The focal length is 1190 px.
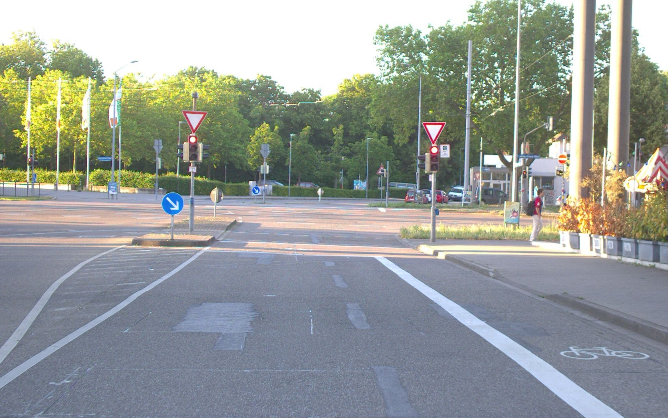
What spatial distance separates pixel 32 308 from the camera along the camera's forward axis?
15.0 metres

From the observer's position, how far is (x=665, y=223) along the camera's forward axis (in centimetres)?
2376

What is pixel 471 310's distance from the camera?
15.3 m

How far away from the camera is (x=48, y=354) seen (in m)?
10.8

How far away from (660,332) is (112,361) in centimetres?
560

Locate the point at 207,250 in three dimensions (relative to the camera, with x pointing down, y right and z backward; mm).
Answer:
(1091, -3019, -28913)

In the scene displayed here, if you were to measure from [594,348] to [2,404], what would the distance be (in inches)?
230

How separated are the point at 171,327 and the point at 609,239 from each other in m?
17.2

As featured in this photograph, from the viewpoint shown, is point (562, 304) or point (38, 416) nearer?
point (38, 416)

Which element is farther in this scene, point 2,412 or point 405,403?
point 405,403

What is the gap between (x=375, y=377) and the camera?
31.7 feet

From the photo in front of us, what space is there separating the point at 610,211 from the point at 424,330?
1629 cm

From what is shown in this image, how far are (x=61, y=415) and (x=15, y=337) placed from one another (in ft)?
14.0

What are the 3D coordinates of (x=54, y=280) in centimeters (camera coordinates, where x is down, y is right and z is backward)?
(123, -452, -1945)

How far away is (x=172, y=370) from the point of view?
9.93 metres

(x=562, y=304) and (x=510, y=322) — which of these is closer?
(x=510, y=322)

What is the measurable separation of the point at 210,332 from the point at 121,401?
4213mm

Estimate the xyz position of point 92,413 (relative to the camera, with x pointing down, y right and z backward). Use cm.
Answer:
(140, -161, -804)

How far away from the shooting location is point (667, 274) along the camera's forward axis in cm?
2189

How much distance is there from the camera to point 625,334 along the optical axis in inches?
510

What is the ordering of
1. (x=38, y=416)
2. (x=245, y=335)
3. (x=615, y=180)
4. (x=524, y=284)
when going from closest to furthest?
(x=38, y=416) < (x=245, y=335) < (x=524, y=284) < (x=615, y=180)

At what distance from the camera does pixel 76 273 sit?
2120 cm

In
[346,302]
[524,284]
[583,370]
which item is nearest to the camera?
[583,370]
